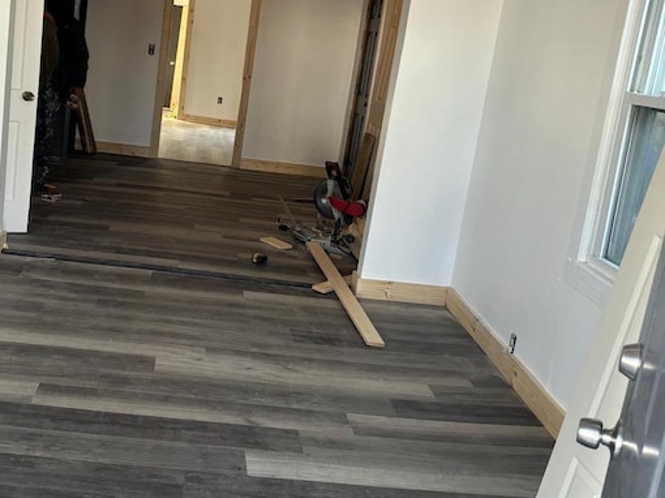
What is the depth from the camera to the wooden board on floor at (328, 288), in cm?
501.6
